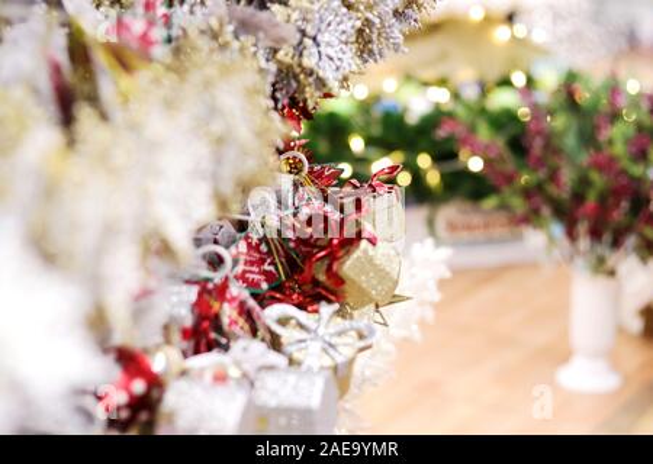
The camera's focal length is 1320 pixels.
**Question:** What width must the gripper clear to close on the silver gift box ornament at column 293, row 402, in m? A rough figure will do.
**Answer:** 0.06 m

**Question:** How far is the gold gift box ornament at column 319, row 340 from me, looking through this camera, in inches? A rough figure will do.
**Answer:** 40 in

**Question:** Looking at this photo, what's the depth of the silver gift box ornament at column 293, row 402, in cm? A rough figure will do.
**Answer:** 95 cm

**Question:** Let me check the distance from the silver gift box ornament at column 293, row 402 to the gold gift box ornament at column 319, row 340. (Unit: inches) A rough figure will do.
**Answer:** 3 in

